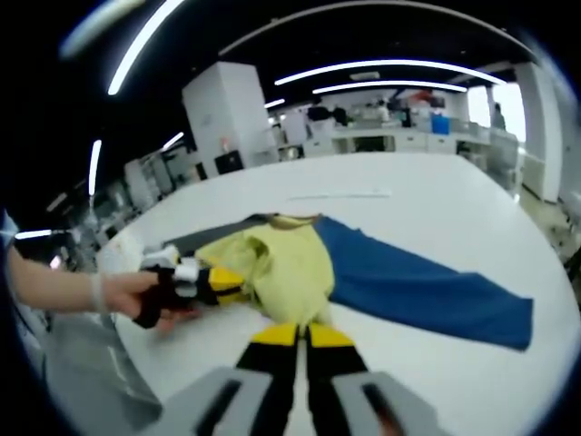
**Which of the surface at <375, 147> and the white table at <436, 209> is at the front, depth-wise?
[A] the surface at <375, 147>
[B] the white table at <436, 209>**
B

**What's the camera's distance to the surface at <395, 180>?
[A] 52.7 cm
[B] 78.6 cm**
A

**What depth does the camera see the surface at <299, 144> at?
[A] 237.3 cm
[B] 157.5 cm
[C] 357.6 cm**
A

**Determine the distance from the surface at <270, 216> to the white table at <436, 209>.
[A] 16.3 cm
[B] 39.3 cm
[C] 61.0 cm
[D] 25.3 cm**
B

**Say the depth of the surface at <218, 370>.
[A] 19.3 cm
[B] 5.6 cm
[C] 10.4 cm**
B

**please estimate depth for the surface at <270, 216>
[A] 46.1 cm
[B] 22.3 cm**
A

